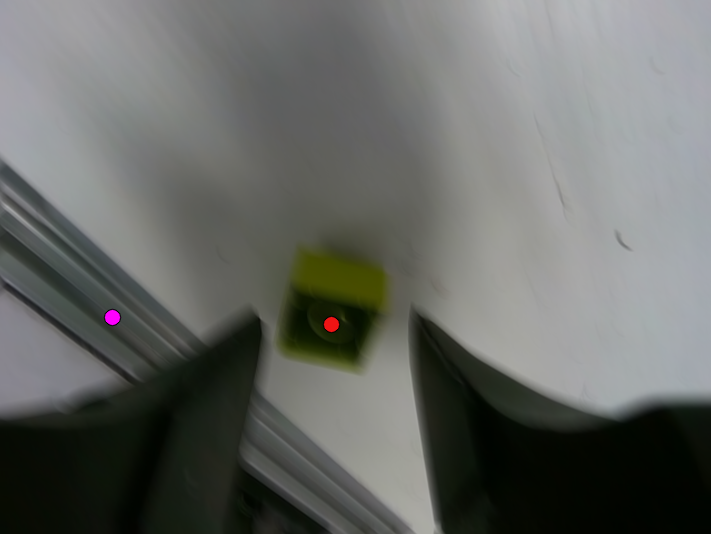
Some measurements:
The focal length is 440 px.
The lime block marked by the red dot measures 3.1 cm across.
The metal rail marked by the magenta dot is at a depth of 18.9 cm.
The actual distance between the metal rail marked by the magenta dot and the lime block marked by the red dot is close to 10.4 cm.
